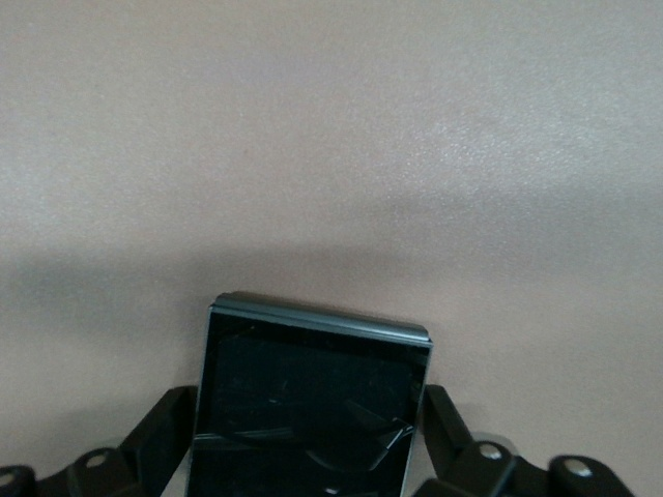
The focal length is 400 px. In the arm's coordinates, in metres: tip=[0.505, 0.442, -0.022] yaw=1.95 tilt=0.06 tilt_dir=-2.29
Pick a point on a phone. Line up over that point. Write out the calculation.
Phone: at (310, 405)
Where the gripper would land: (307, 395)
Gap right in the image ≈ 0.004 m
Gap up in the image ≈ 0.012 m, after correcting for the viewing angle (in raw pixels, the point is below the landing spot)
Image right, in the arm's axes = (cos(yaw), sin(yaw)) = (cos(1.95), sin(1.95)) = (-0.370, 0.929)
Image up, in the arm's axes = (-sin(yaw), cos(yaw)) = (-0.929, -0.370)
Move = gap right × image right + gap up × image up = 0.004 × (-0.370, 0.929) + 0.012 × (-0.929, -0.370) = (-0.013, -0.001) m
New position = tip + move = (0.505, 0.442) + (-0.013, -0.001) = (0.492, 0.441) m
Length of the move = √((-0.013)² + (-0.001)²) = 0.013 m
Lined up to begin with (within 0.02 m)? 0.013 < 0.02, so yes
